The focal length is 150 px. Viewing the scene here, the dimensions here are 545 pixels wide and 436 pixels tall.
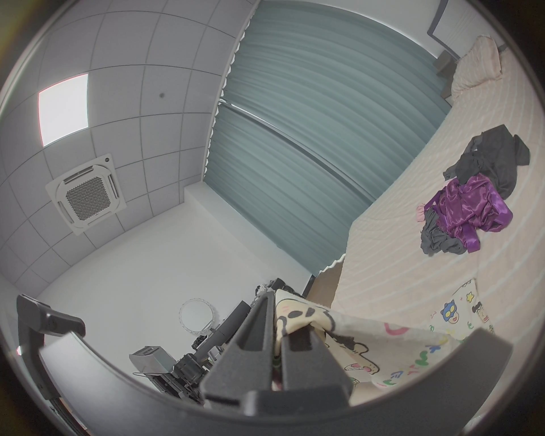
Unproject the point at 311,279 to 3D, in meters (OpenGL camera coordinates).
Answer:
(0.672, -1.058, -2.387)

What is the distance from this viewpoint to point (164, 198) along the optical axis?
231.3cm

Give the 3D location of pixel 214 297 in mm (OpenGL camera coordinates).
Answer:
(-863, -1179, -1955)

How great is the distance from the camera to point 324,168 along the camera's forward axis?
1.590 metres

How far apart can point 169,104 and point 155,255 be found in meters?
2.194

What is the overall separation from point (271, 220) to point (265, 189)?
1.679 feet

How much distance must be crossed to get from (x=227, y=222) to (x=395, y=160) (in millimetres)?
2497

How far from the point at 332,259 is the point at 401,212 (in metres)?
1.607

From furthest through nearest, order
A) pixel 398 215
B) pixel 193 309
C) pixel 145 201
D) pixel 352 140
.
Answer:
pixel 145 201 > pixel 193 309 > pixel 352 140 > pixel 398 215

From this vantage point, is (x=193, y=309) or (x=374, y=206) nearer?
(x=374, y=206)

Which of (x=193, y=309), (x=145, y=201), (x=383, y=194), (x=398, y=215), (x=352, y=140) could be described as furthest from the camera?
(x=145, y=201)

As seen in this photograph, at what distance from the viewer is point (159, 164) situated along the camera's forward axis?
1.802 meters

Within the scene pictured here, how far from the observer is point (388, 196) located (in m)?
0.976

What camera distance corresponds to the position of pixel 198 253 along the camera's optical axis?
228.2 cm

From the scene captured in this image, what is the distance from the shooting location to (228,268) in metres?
2.323

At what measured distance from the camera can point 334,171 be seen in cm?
154.2

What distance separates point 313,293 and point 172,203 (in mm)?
3016

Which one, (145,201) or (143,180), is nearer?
(143,180)

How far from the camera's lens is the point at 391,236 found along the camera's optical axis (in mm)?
641

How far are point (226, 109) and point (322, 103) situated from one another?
1.412 meters

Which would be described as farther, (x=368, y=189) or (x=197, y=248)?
(x=197, y=248)

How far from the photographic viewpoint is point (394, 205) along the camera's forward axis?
2.617 feet

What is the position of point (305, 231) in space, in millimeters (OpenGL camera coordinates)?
(495, -199, -2159)
